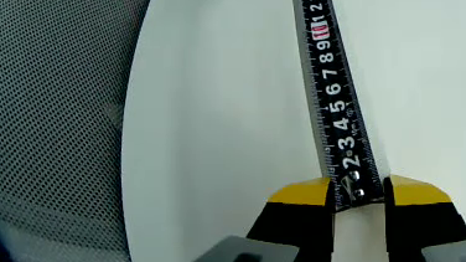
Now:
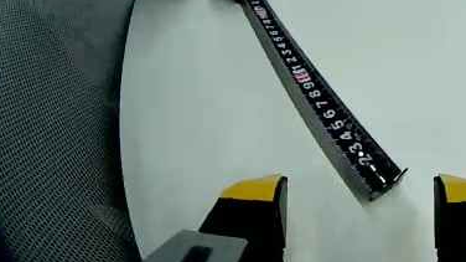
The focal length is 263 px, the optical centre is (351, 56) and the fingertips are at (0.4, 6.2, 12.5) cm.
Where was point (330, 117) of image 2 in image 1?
[332, 93]
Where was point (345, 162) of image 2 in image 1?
[326, 157]
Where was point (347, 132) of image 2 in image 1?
[345, 119]
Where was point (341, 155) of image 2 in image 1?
[325, 148]
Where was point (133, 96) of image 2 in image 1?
[156, 24]
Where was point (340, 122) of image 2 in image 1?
[341, 103]
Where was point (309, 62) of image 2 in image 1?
[333, 14]
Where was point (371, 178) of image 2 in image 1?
[348, 187]
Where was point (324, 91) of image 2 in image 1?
[338, 56]
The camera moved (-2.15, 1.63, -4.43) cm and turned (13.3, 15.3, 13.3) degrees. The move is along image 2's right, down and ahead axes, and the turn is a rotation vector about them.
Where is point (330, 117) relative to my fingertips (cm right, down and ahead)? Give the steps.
Match in image 1: (332, 93)
Lens distortion: small
Without the rotation = (332, 93) rotated by (-13.3, -15.3, -13.3) degrees = (273, 175)
Parallax in y = 175 - 117 = 58 px
Pixels from centre = 175 - 56 = 119 px
Depth = (focal length * move down - pixels from centre * move ahead) / parallax = (263 * 1.63 - 119 * (-4.43)) / 58 = (428.69 - (-527.17)) / 58 = 955.86 / 58 = 16.5 cm
Right of the camera = (x - centre x) * depth / focal length = (330 - 351) * 16.5 / 263 = -1.3 cm
Down from the camera = (y - centre y) * depth / focal length = (117 - 56) * 16.5 / 263 = 3.8 cm
From the fingertips = (right, down, depth) - fingertips = (-1.3, 3.8, 16.5) - (0.4, 6.2, 12.5) = (-1.7, -2.4, 4.0) cm
Between the fingers? no
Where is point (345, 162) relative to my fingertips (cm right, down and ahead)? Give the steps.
Match in image 1: (326, 157)
Lens distortion: small
Without the rotation = (326, 157) rotated by (-13.3, -15.3, -13.3) degrees = (281, 257)
Parallax in y = 257 - 162 = 95 px
Pixels from centre = 257 - 56 = 201 px
Depth = (focal length * move down - pixels from centre * move ahead) / parallax = (263 * 1.63 - 201 * (-4.43)) / 95 = (428.69 - (-890.43)) / 95 = 1319.12 / 95 = 13.9 cm
Right of the camera ≈ -0.3 cm
Down from the camera ≈ 5.9 cm
From the fingertips = (right, down, depth) - fingertips = (-0.3, 5.9, 13.9) - (0.4, 6.2, 12.5) = (-0.7, -0.3, 1.4) cm
Between the fingers? maybe
